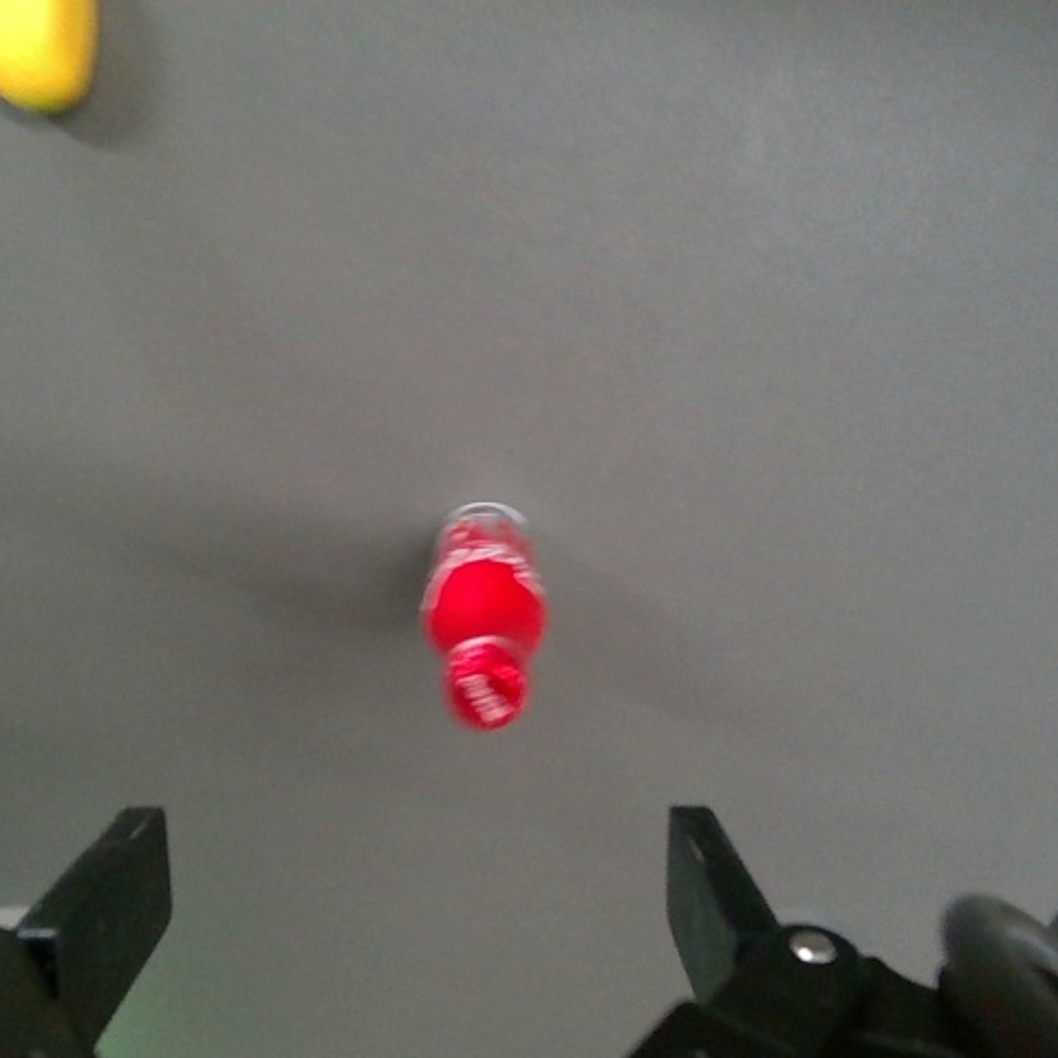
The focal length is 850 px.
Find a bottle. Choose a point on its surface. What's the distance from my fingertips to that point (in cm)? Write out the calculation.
Where the fingertips would meet: at (408, 822), depth ≈ 15.5 cm
Bottle: at (483, 605), depth ≈ 32.6 cm
Forward = object depth − fingertip depth = 32.6 − 15.5 = 17.1 cm
Right of the fingertips ≈ 1.8 cm
Down from the fingertips ≈ -2.5 cm
Straight-line distance = √(forward² + right² + down²) = √(17.1² + 1.8² + (-2.5)²) = 17.4 cm
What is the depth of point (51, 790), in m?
0.495
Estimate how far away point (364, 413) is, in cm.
44.0
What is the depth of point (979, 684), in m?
0.480
